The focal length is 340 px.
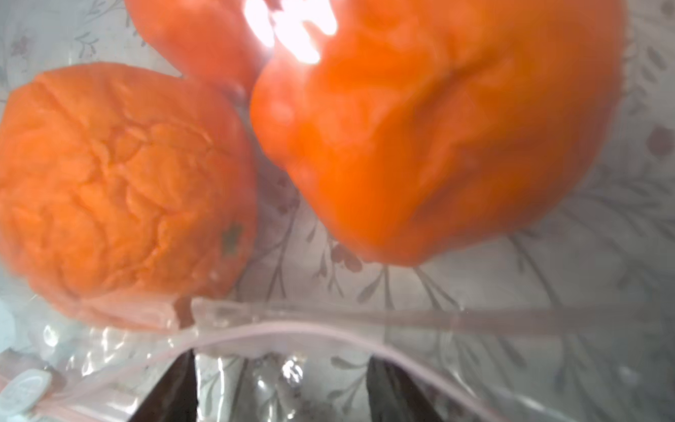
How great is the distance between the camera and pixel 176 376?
8.1 centimetres

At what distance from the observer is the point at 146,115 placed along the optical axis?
3.30 inches

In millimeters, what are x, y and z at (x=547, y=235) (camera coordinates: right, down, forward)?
(59, 6, 109)

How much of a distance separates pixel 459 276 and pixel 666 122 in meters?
0.075

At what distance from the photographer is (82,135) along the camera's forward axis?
0.078 metres

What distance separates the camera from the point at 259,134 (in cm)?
8.6

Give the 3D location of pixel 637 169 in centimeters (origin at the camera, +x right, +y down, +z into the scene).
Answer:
(8.5, -1.2, 11.2)

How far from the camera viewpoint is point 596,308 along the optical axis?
0.103 meters

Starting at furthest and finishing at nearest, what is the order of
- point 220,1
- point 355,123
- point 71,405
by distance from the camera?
1. point 71,405
2. point 220,1
3. point 355,123

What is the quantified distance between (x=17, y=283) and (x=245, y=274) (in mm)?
104

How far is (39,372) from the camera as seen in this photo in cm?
11.7

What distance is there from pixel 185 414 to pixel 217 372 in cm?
2.6

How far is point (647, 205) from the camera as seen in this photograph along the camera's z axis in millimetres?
109

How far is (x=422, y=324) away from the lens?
0.349 ft

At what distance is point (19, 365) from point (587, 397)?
0.600ft

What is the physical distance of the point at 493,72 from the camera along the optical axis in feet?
0.218

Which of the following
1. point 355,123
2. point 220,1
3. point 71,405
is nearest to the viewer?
point 355,123

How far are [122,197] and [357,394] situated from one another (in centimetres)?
8.1

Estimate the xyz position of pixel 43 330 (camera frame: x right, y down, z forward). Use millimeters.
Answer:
(-115, 44, 121)

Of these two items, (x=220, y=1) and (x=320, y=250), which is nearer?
(x=220, y=1)

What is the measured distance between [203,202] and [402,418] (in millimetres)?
65

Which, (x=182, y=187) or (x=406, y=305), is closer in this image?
(x=182, y=187)

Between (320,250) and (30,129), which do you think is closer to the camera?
(30,129)
